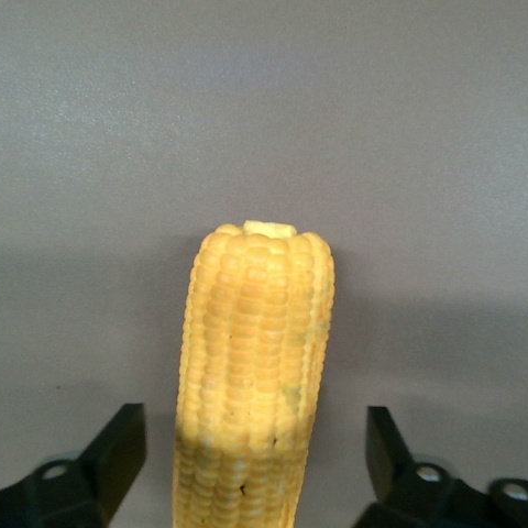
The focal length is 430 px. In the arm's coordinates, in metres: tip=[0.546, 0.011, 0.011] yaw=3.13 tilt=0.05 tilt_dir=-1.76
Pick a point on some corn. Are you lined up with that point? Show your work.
Corn: at (261, 279)
Going straight down, the gripper lands at: (259, 420)
Error right in the image ≈ 0.002 m
Error up in the image ≈ 0.057 m
Image right, in the arm's axes = (cos(yaw), sin(yaw)) = (cos(3.13), sin(3.13)) = (-1.000, 0.012)
Image up, in the arm's axes = (-sin(yaw), cos(yaw)) = (-0.012, -1.000)
Move = error right × image right + error up × image up = 0.002 × (-1.000, 0.012) + 0.057 × (-0.012, -1.000) = (-0.003, -0.057) m
New position = tip + move = (0.546, 0.011) + (-0.003, -0.057) = (0.543, -0.046) m
Length of the move = √((-0.003)² + (-0.057)²) = 0.057 m
Lined up (within 0.02 m)? 0.057 ≥ 0.02, so no
